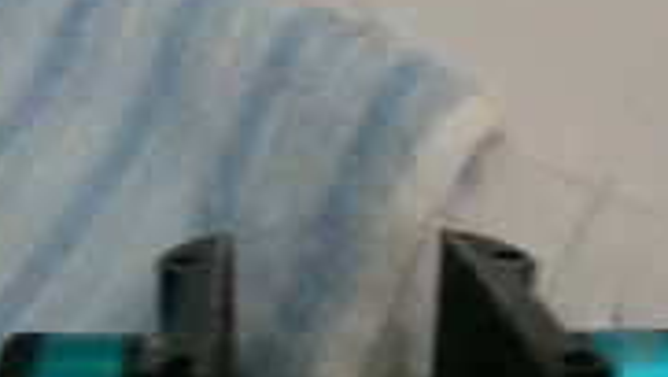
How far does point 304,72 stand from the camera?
0.396 feet

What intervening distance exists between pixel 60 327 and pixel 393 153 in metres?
0.05

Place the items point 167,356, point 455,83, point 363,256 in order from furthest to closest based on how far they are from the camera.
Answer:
point 455,83, point 363,256, point 167,356

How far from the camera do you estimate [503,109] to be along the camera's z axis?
0.437 feet

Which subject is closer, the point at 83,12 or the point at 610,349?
the point at 610,349

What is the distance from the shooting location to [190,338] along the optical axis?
0.07 meters

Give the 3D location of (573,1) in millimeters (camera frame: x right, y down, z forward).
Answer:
(40, -31, 145)

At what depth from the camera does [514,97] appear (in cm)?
13.5

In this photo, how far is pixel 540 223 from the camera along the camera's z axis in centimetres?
12.2

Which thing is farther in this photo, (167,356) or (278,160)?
(278,160)

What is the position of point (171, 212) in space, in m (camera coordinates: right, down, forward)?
(-0.024, 0.004, 0.114)

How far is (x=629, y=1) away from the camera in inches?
5.70

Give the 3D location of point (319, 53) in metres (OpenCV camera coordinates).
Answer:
(-0.003, -0.020, 0.122)

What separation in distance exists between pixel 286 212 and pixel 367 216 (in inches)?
0.47

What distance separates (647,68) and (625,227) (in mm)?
30

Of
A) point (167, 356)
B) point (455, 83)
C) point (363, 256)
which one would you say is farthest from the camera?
point (455, 83)

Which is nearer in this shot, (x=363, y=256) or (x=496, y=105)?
(x=363, y=256)

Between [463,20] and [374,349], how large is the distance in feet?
0.23

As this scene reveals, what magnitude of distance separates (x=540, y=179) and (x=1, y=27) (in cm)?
9.5

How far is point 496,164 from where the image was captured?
12.1 cm

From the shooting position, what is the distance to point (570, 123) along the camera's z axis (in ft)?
0.43

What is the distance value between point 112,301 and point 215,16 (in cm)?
5.2

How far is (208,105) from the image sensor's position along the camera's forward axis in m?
0.12
